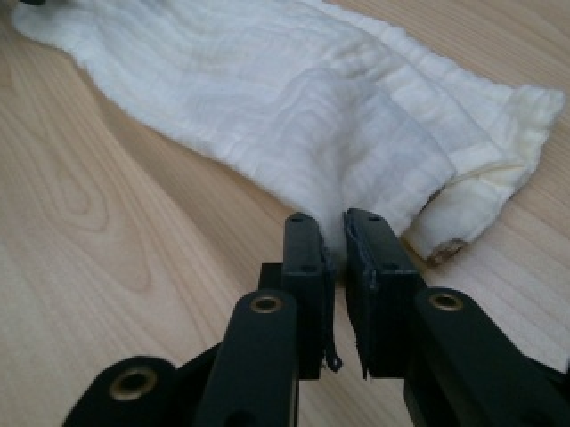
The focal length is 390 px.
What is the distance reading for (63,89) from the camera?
8.32 inches

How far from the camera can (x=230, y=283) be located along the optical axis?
14.9 cm

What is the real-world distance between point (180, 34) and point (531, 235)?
19.3 cm

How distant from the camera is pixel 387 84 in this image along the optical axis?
0.565 ft

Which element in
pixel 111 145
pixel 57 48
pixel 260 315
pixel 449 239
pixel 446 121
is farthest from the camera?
pixel 57 48

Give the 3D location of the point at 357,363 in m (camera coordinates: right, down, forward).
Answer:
(0.024, 0.051, 0.129)

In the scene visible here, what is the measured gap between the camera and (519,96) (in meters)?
0.163

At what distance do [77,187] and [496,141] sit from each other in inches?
7.34

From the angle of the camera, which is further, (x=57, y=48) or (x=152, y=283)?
(x=57, y=48)

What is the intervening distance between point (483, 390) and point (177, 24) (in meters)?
0.222

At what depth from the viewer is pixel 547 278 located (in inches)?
5.38

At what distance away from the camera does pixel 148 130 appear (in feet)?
0.625

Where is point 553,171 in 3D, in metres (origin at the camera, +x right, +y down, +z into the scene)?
(0.112, -0.017, 0.157)

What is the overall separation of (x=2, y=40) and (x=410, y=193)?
25.8 centimetres

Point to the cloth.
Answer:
(278, 107)

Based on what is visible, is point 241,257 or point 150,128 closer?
point 241,257

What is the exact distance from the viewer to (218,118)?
0.171 metres

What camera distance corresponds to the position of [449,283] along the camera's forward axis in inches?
5.44
